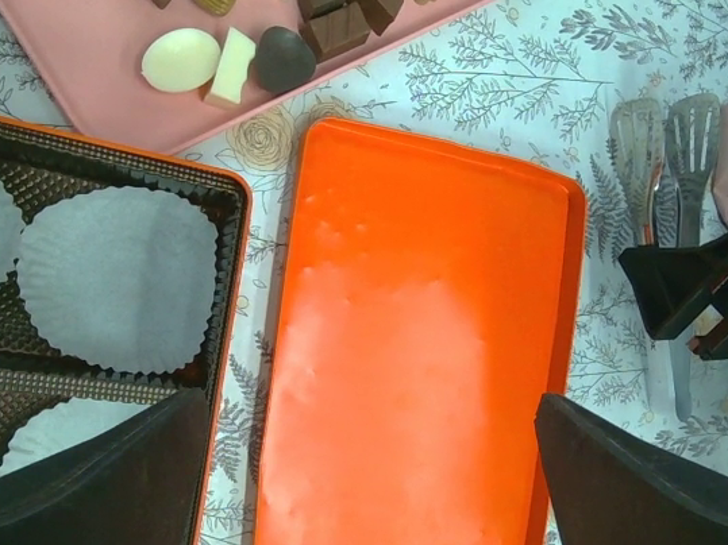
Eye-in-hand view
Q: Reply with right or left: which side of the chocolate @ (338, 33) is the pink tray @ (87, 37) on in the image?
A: left
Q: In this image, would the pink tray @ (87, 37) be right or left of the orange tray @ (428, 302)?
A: left
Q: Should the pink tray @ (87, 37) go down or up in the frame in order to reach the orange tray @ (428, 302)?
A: down
